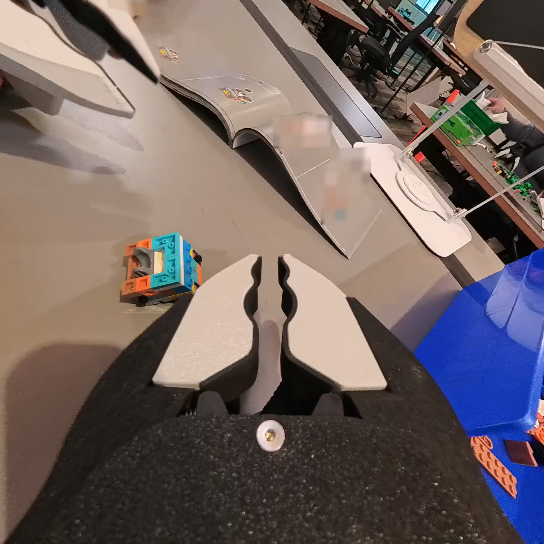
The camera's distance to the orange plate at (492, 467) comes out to 19 cm.
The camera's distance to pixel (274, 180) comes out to 26 cm.
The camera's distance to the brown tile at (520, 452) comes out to 20 cm.
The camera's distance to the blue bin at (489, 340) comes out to 15 cm.
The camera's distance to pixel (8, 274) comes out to 12 cm.
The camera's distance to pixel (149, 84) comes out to 24 cm.
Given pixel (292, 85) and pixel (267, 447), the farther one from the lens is pixel (292, 85).
